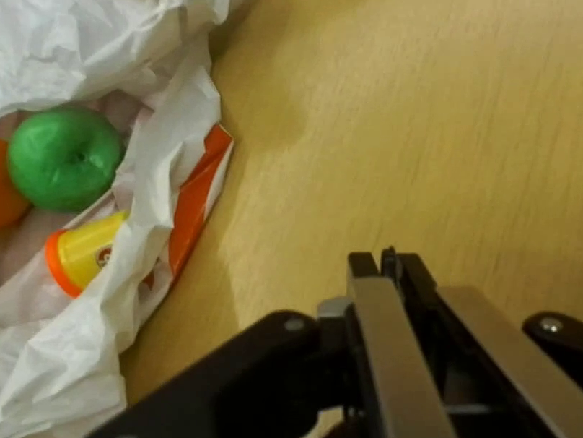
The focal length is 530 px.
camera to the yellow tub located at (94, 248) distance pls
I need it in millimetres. Close to 349 mm.
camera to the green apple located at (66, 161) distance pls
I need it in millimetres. Close to 371 mm.
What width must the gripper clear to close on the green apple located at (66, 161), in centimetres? That'd be about 8.1 cm.
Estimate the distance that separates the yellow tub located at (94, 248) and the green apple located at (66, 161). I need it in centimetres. They're about 6.9 cm apart.
